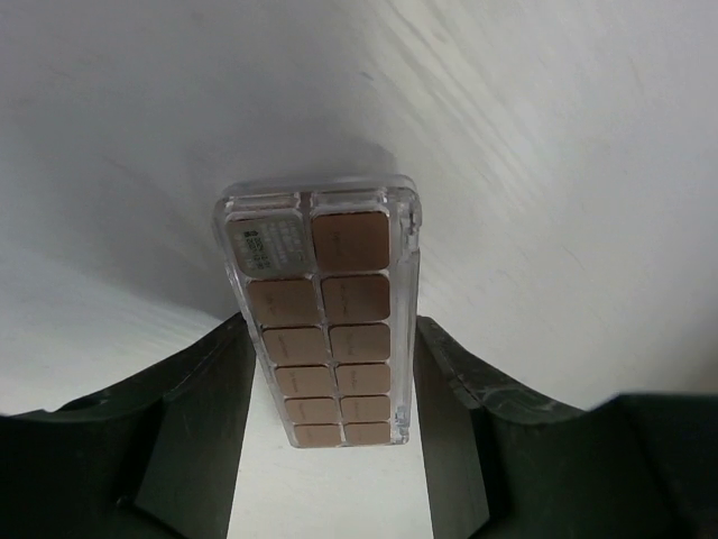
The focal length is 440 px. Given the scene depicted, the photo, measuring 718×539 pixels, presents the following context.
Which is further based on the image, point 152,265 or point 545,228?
point 545,228

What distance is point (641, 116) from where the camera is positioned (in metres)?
0.122

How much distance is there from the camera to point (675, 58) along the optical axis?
0.113 meters

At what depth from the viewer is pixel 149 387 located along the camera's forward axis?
3.26 inches

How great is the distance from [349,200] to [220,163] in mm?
33

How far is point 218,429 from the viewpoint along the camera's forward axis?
0.103 m

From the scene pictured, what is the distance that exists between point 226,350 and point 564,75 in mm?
109

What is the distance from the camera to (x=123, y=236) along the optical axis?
0.115 metres

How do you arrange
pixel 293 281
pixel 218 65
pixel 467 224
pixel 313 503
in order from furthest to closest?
1. pixel 313 503
2. pixel 467 224
3. pixel 293 281
4. pixel 218 65

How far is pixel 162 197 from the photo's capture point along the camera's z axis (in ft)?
0.357

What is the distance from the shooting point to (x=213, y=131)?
101mm

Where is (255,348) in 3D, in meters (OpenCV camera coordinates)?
(-0.029, 0.023, 0.134)

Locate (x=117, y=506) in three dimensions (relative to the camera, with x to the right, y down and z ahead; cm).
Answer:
(-3.5, 3.5, 6.5)

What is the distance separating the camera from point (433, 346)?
0.365 feet

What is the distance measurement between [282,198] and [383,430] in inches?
4.12

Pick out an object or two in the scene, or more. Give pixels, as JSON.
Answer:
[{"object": "clear-lidded palette", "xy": [320, 316]}]

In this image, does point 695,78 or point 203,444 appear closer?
point 203,444

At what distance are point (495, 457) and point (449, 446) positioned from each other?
0.031m
